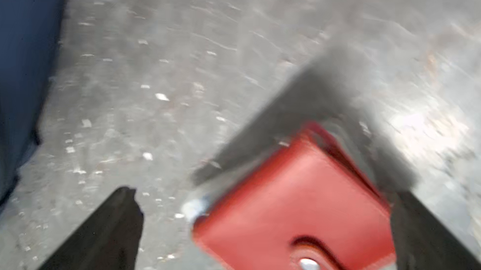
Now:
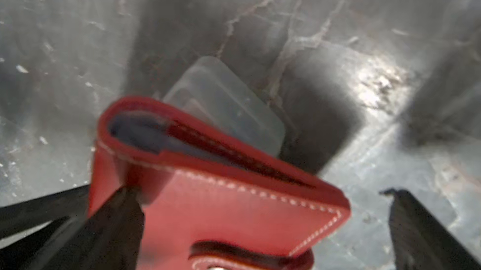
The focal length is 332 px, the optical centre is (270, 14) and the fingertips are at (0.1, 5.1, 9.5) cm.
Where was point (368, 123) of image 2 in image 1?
[434, 179]
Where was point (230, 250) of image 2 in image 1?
[323, 249]
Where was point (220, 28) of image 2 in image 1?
[348, 101]
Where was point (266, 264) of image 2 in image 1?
out of view
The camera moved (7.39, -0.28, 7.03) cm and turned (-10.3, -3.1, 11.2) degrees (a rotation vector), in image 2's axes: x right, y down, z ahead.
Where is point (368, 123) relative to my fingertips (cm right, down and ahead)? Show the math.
Same point in image 1: (434, 179)
Lens distortion: small
With the camera's turn undone = (434, 179) rotated by (10.3, 3.1, -11.2) degrees = (469, 79)
Disparity in x = 469 - 368 = 101 px
Pixels from centre = 469 - 270 = 199 px
Depth = (focal length × move right - pixels from centre × move ahead) / disparity = (332 × 7.39 - 199 × 7.03) / 101 = (2453.48 - 1398.97) / 101 = 1054.51 / 101 = 10.4 cm
Right of the camera ≈ 3.1 cm
Down from the camera ≈ 3.2 cm
From the fingertips = (right, down, depth) - fingertips = (3.1, 3.2, 10.4) - (0.1, 5.1, 9.5) = (3.0, -1.9, 0.9) cm
Between the fingers? no
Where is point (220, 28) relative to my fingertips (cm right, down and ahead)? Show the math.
Same point in image 1: (348, 101)
Lens distortion: small
With the camera's turn undone = (348, 101) rotated by (10.3, 3.1, -11.2) degrees = (374, 22)
Disparity in x = 374 - 220 = 154 px
Pixels from centre = 374 - 270 = 104 px
Depth = (focal length × move right - pixels from centre × move ahead) / disparity = (332 × 7.39 - 104 × 7.03) / 154 = (2453.48 - 731.12) / 154 = 1722.36 / 154 = 11.2 cm
Right of the camera = (x - centre x) × depth / focal length = (220 - 270) × 11.2 / 332 = -1.7 cm
Down from the camera = (y - centre y) × depth / focal length = (28 - 14) × 11.2 / 332 = 0.5 cm
From the fingertips = (right, down, depth) - fingertips = (-1.7, 0.5, 11.2) - (0.1, 5.1, 9.5) = (-1.8, -4.6, 1.7) cm
Between the fingers? no
